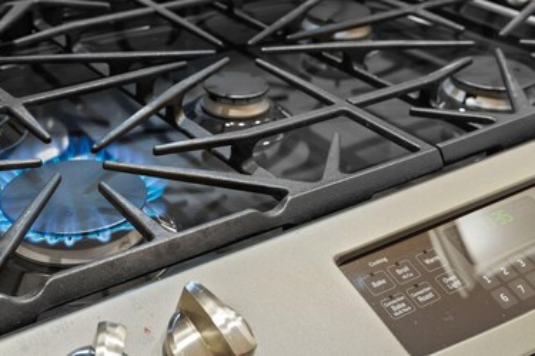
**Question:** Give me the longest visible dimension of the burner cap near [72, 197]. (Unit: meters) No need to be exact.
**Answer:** 0.10 meters.

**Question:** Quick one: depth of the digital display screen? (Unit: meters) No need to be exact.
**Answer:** 0.99 meters.

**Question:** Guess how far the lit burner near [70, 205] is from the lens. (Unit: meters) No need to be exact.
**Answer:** 0.97 meters.

